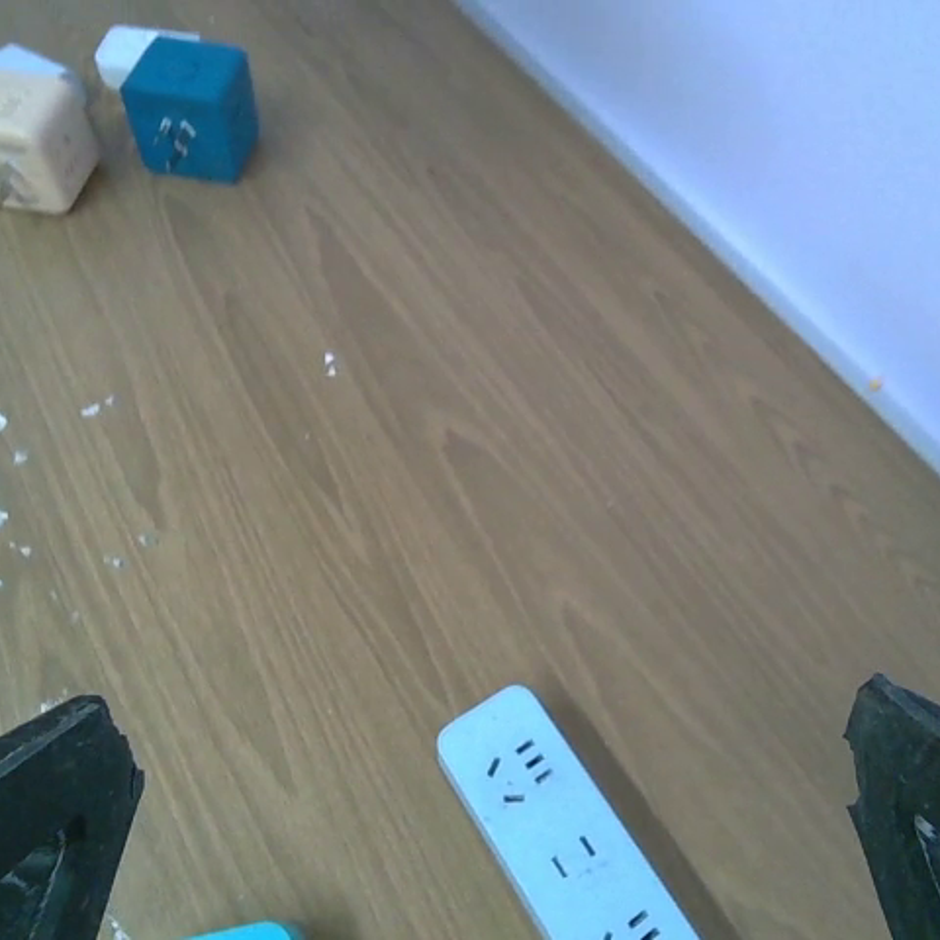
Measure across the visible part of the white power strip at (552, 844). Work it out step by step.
Actual size ~ 4.5 cm
Endpoints: (507, 875), (610, 806)
Size in the image = sqrt((610 - 507)**2 + (875 - 806)**2) = 124 px
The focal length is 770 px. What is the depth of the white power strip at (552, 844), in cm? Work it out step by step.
Depth = focal length * actual size / size in the image = 770 * 4.5 / 124 = 27.9 cm
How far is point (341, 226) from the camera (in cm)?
48.1
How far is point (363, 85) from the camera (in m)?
0.563
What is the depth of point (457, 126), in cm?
54.8
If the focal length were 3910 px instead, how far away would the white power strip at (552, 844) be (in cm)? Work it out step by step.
Depth = focal length * actual size / size in the image = 3910 * 4.5 / 124 = 141.9 cm
